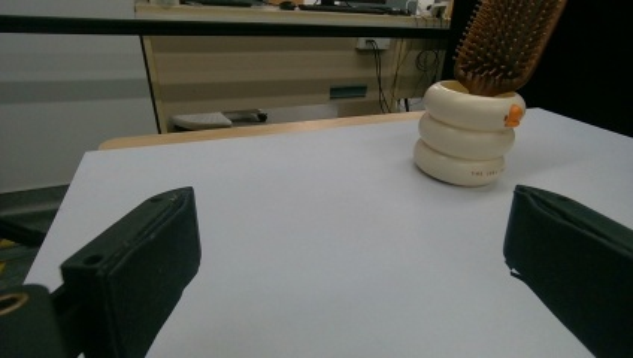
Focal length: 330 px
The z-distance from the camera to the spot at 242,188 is 33.4 cm.
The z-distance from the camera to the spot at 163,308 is 7.4 cm.
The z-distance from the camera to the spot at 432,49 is 168.4 cm.
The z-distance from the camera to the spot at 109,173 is 34.5 cm.
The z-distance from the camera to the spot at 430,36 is 140.4 cm.
